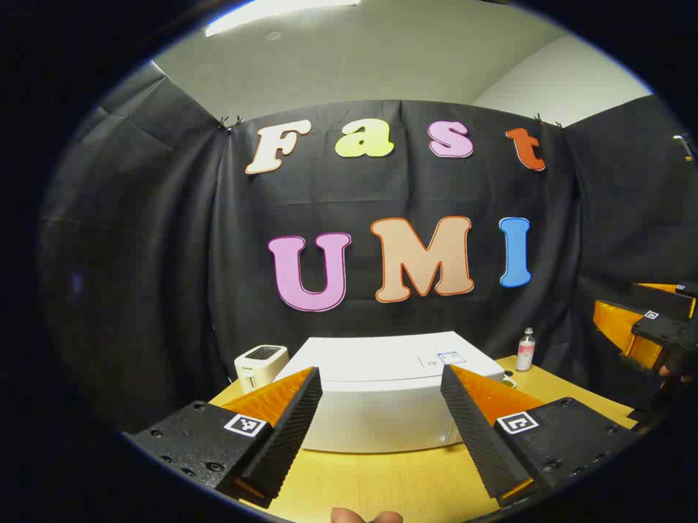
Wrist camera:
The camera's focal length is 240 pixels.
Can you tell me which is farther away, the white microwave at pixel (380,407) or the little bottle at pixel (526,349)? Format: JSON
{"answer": "little bottle"}
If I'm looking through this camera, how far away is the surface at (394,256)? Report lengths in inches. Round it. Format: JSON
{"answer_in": 30}
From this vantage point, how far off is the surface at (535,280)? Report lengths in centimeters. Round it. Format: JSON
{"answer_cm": 69}
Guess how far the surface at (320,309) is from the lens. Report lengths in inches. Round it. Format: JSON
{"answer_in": 31}
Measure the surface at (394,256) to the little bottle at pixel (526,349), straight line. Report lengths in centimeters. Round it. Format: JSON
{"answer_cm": 59}
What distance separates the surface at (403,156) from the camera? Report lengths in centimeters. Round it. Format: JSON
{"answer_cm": 79}
